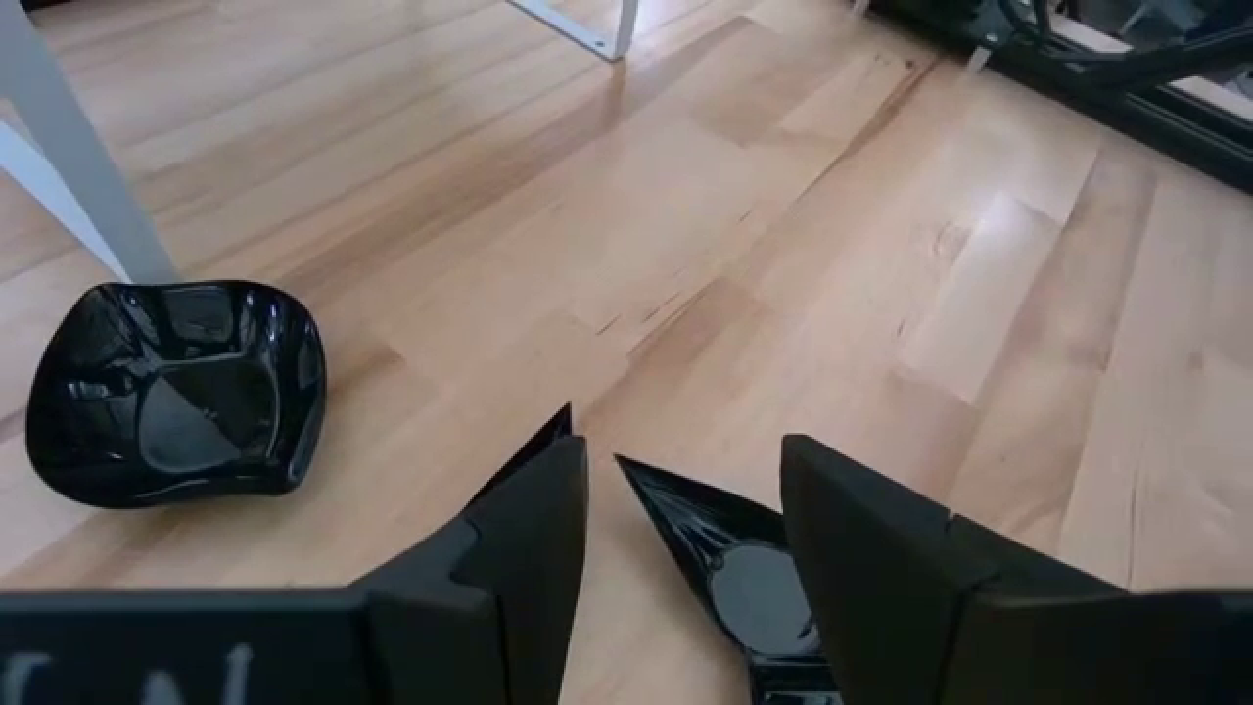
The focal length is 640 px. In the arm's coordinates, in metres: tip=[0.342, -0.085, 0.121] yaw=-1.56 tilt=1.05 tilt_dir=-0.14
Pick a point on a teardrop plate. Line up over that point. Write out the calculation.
Teardrop plate: at (715, 568)
Where the gripper would land: (569, 660)
Gap right in the image ≈ 0.047 m
Gap up in the image ≈ 0.027 m
Image right, in the arm's axes = (cos(yaw), sin(yaw)) = (cos(-1.56), sin(-1.56)) = (0.011, -1.000)
Image up, in the arm's axes = (-sin(yaw), cos(yaw)) = (1.000, 0.011)
Move = gap right × image right + gap up × image up = 0.047 × (0.011, -1.000) + 0.027 × (1.000, 0.011) = (0.028, -0.047) m
Goal = tip + move = (0.342, -0.085) + (0.028, -0.047) = (0.370, -0.132) m
Length of the move = √(0.028² + (-0.047)²) = 0.055 m
Lined up to begin with (within 0.02 m)? 0.055 ≥ 0.02, so no
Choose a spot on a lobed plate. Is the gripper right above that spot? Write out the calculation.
Lobed plate: at (177, 388)
Where the gripper would land: (569, 660)
Gap right in the image ≈ -0.146 m
Gap up in the image ≈ 0.078 m
Image right, in the arm's axes = (cos(yaw), sin(yaw)) = (cos(-1.56), sin(-1.56)) = (0.011, -1.000)
Image up, in the arm's axes = (-sin(yaw), cos(yaw)) = (1.000, 0.011)
Move = gap right × image right + gap up × image up = -0.146 × (0.011, -1.000) + 0.078 × (1.000, 0.011) = (0.076, 0.147) m
Goal = tip + move = (0.342, -0.085) + (0.076, 0.147) = (0.418, 0.062) m
Length of the move = √(0.076² + 0.147²) = 0.165 m
Lined up (within 0.02 m)? 0.165 ≥ 0.02, so no
